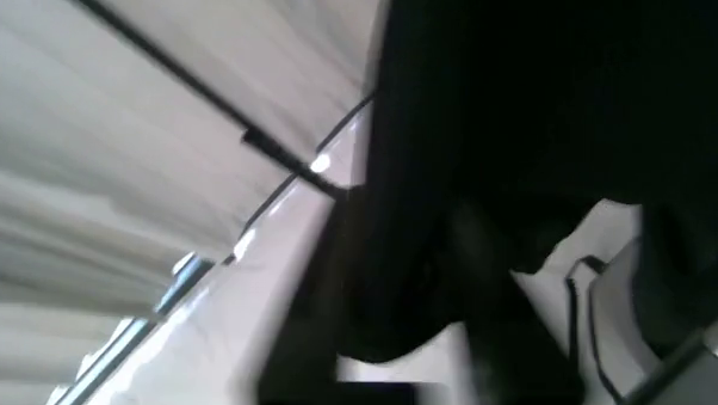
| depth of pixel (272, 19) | 131 centimetres. |
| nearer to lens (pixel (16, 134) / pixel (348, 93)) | Pixel (16, 134). |
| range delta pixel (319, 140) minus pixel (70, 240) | 33 centimetres. |
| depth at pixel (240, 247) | 168 centimetres. |
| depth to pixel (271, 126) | 150 centimetres. |
